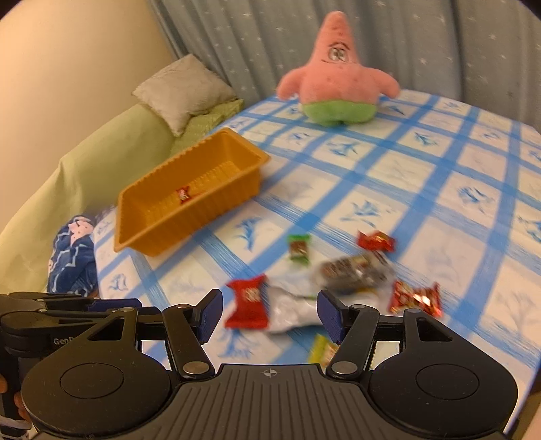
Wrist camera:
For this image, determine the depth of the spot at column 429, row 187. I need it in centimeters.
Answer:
30.7 centimeters
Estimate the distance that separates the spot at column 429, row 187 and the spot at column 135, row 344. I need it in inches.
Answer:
14.8 inches
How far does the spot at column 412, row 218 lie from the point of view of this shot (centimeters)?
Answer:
28.7 centimeters
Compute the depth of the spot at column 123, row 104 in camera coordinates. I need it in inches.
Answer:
47.9 inches
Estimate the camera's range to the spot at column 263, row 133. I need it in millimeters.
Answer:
564 millimeters
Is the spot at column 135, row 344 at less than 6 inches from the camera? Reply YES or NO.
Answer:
YES
